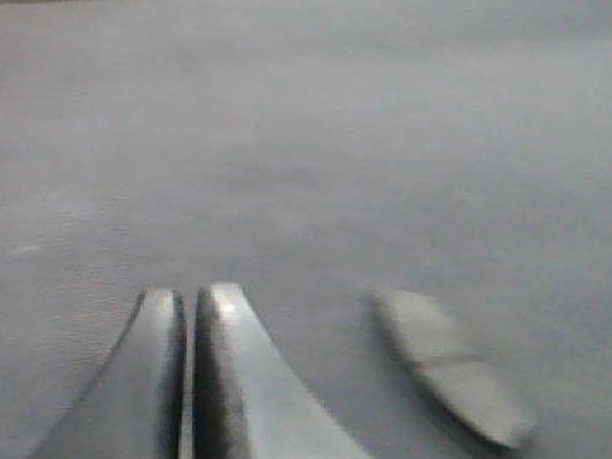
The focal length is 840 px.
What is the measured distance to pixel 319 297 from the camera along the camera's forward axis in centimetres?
46.1

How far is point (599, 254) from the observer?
51.8 cm

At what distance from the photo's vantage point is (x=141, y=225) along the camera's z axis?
500mm

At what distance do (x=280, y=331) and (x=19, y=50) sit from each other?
0.414 metres

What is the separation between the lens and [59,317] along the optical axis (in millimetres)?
426

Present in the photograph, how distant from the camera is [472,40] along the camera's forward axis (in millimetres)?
793

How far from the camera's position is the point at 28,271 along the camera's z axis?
454 millimetres

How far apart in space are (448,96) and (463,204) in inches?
6.35

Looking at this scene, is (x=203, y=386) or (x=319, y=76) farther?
(x=319, y=76)

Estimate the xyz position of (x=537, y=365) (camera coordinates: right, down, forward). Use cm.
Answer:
(10.8, 6.3, 43.5)

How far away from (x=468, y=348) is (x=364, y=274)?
0.079 meters

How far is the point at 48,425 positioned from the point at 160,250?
0.449ft

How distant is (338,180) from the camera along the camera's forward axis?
564mm

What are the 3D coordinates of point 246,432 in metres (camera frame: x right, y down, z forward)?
(-0.006, 0.021, 0.090)

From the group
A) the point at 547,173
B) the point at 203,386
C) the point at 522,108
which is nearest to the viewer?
the point at 203,386

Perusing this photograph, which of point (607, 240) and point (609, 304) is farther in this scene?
point (607, 240)

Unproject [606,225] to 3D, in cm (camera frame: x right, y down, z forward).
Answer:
(17.8, -0.4, 54.6)

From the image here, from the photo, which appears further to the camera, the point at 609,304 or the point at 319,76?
the point at 319,76

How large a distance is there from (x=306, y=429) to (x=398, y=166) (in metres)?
0.500

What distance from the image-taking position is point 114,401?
0.093 meters

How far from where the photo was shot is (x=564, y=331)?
458 millimetres

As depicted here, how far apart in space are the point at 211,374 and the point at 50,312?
1.136 feet

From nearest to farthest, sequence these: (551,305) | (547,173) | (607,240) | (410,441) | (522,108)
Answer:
(410,441) < (551,305) < (607,240) < (547,173) < (522,108)
